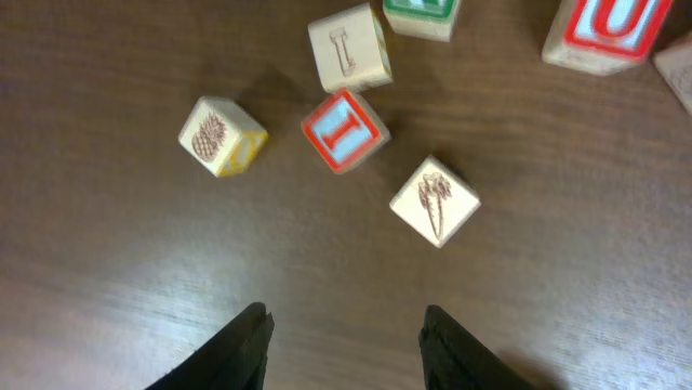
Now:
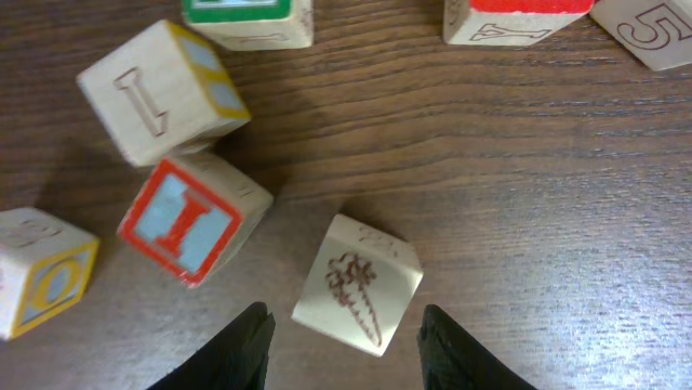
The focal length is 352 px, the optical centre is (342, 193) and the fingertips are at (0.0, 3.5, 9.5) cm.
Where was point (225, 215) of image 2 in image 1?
[369, 134]
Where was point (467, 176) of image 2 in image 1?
[528, 155]
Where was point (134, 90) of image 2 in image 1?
[339, 43]
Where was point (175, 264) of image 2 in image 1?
[329, 156]
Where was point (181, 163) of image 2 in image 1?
[352, 94]
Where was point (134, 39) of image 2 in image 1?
[347, 10]
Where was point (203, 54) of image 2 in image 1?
[381, 31]
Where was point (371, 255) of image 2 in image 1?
[451, 181]
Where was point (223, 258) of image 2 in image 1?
[358, 160]
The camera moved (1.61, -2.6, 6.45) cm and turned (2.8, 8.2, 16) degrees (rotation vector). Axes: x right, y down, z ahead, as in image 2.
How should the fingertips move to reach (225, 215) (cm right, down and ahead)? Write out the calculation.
In image 1: (369, 134)
Lens distortion: small
With the camera's turn undone = (369, 134) rotated by (-2.8, -8.2, -16) degrees = (304, 153)
Disparity in x = 304 - 225 = 79 px
Pixels from centre = 304 - 342 = -38 px
Depth = (focal length * move right - pixels from centre * move ahead) / disparity = (352 * 1.61 - (-38) * 6.45) / 79 = (566.72 - (-245.1)) / 79 = 811.82 / 79 = 10.3 cm
Right of the camera = (x - centre x) * depth / focal length = (225 - 342) * 10.3 / 352 = -3.4 cm
Down from the camera = (y - centre y) * depth / focal length = (215 - 193) * 10.3 / 352 = 0.6 cm
Offset = (right, down, depth) - fingertips = (-3.4, 0.6, 10.3) - (0.0, 3.5, 9.5) = (-3.4, -2.9, 0.8) cm
Would the fingertips close on that exact spot? no
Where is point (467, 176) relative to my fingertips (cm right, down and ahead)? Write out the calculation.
In image 1: (528, 155)
Lens distortion: small
With the camera's turn undone = (528, 155) rotated by (-2.8, -8.2, -16) degrees = (453, 134)
Disparity in y = 134 - 176 = -42 px
Pixels from centre = 134 - 193 = -59 px
Depth = (focal length * move down - pixels from centre * move ahead) / disparity = (352 * (-2.6) - (-59) * 6.45) / (-42) = (-915.2 - (-380.55)) / (-42) = -534.65 / (-42) = 12.7 cm
Right of the camera = (x - centre x) * depth / focal length = (467 - 342) * 12.7 / 352 = 4.5 cm
Down from the camera = (y - centre y) * depth / focal length = (176 - 193) * 12.7 / 352 = -0.6 cm
Offset = (right, down, depth) - fingertips = (4.5, -0.6, 12.7) - (0.0, 3.5, 9.5) = (4.5, -4.1, 3.2) cm
Would the fingertips close on that exact spot? no
